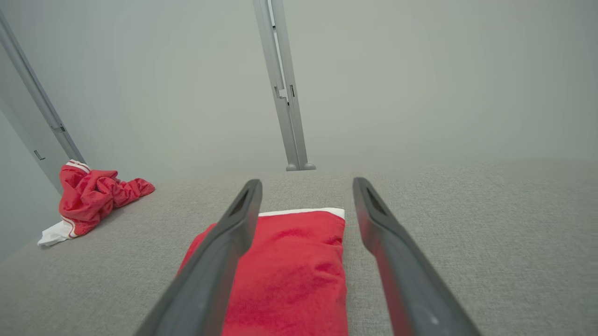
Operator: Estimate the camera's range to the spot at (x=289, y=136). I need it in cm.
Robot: ~77.4 centimetres
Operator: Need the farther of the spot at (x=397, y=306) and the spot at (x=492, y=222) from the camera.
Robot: the spot at (x=492, y=222)
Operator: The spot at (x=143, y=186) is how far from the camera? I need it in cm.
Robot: ~48.7 centimetres
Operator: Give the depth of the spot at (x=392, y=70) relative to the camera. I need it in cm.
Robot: ~62.0 centimetres
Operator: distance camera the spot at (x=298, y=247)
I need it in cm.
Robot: ~21.6 centimetres
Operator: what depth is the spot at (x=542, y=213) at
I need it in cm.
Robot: ~26.6 centimetres
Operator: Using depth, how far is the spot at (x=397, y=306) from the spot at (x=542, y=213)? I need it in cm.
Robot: ~33.8 centimetres
